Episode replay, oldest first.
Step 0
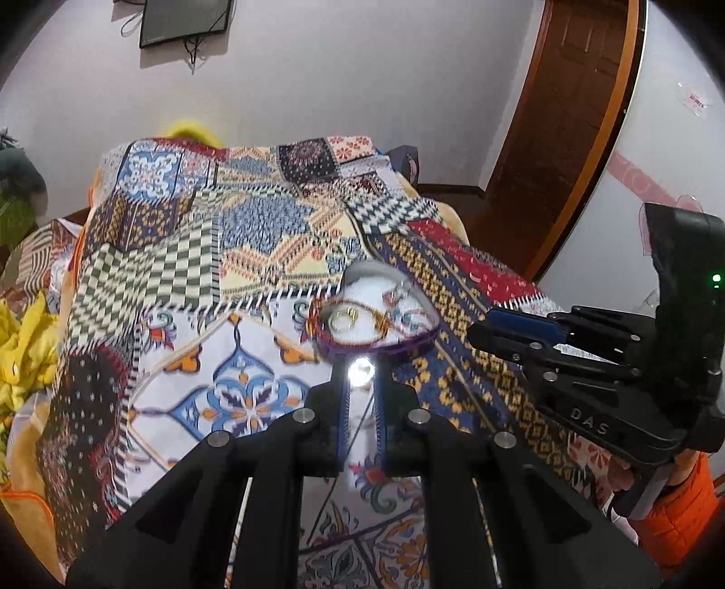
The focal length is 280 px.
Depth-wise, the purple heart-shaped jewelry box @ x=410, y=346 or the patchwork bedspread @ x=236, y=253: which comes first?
The purple heart-shaped jewelry box is closest.
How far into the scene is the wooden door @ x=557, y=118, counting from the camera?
About 121.1 centimetres from the camera.
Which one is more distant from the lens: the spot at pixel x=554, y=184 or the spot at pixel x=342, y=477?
the spot at pixel x=554, y=184
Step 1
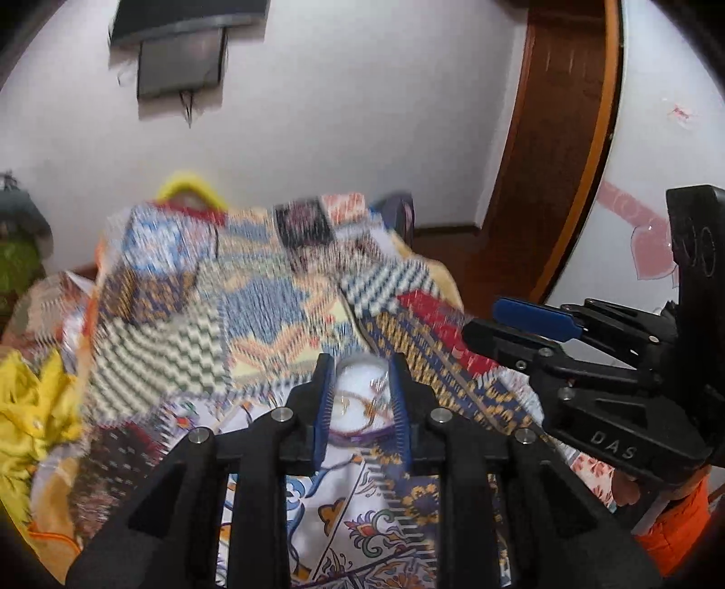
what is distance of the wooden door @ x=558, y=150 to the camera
Maybe 129.4 centimetres.
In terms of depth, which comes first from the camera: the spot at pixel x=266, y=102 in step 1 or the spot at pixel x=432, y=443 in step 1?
Closer: the spot at pixel x=432, y=443 in step 1
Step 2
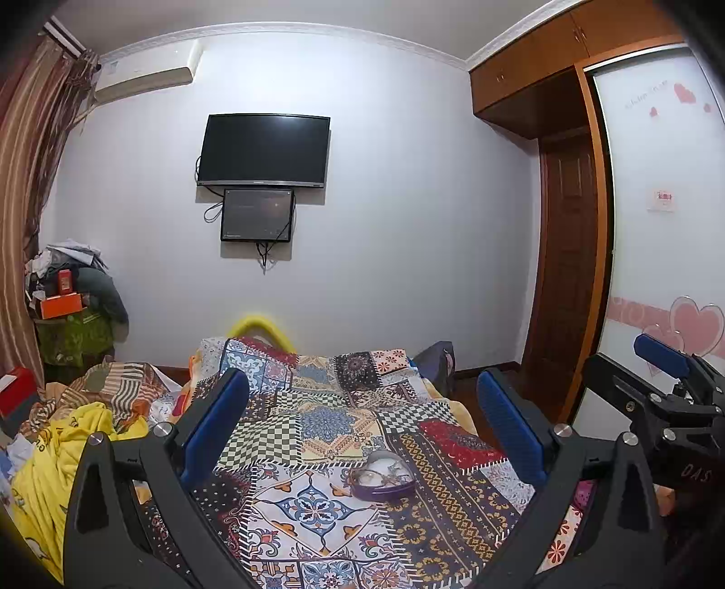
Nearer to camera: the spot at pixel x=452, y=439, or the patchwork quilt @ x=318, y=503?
The patchwork quilt @ x=318, y=503, I think.
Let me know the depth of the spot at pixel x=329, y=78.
Estimated at 138.3 centimetres.
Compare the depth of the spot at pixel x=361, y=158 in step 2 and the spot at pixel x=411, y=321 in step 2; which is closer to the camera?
That's the spot at pixel x=361, y=158 in step 2.
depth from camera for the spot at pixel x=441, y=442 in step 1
That's 6.8 centimetres.
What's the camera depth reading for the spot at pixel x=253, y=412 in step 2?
The depth is 61.0 centimetres.
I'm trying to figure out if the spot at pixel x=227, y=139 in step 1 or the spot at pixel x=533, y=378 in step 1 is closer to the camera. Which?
That's the spot at pixel x=533, y=378 in step 1.
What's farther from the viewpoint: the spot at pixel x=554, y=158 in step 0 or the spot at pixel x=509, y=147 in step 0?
The spot at pixel x=509, y=147 in step 0 is further away.
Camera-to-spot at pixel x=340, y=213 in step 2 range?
Looks like 156.3 centimetres.
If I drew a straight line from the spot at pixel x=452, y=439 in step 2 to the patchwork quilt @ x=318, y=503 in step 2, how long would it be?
Best guess: 30.3 centimetres.
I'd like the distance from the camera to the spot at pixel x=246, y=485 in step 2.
Its depth is about 33.2 centimetres.
